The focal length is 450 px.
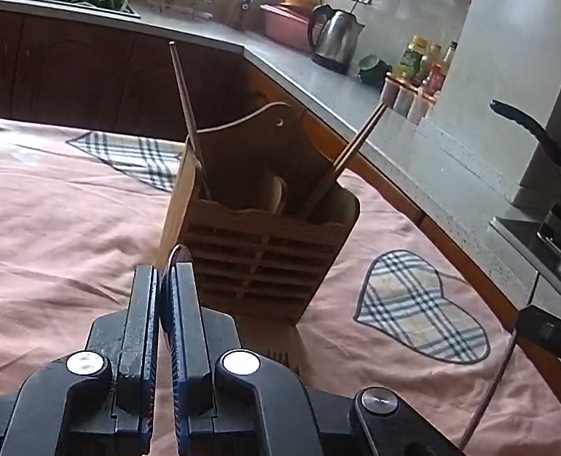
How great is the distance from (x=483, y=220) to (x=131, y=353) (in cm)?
77.5

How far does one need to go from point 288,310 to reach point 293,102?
0.815 meters

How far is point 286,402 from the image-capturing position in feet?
0.245

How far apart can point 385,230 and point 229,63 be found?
950mm

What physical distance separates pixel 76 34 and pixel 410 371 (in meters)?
1.238

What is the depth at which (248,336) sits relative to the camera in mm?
392

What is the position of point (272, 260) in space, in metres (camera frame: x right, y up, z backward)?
(-0.006, -0.027, -0.378)

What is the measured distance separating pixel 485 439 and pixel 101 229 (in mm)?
437

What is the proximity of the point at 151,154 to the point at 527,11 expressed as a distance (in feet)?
2.968

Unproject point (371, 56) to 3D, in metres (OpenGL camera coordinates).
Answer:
(0.354, 0.598, -1.535)

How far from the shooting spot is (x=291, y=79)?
1151mm

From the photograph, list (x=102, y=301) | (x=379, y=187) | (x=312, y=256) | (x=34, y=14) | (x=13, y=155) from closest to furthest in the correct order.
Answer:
(x=102, y=301) → (x=312, y=256) → (x=13, y=155) → (x=379, y=187) → (x=34, y=14)

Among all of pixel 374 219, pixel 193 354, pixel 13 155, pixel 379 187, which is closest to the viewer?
pixel 193 354

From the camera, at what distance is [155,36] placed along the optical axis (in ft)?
4.087

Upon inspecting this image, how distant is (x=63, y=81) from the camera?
1.209m

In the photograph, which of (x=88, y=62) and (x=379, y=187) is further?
(x=88, y=62)

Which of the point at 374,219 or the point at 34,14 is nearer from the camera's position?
the point at 374,219

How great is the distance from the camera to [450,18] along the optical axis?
131.3 centimetres

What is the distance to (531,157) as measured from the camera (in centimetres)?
87.6

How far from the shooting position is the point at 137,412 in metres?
0.073

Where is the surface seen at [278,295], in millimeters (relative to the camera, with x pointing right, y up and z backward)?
(0, -60, -404)

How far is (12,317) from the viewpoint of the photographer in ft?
0.954
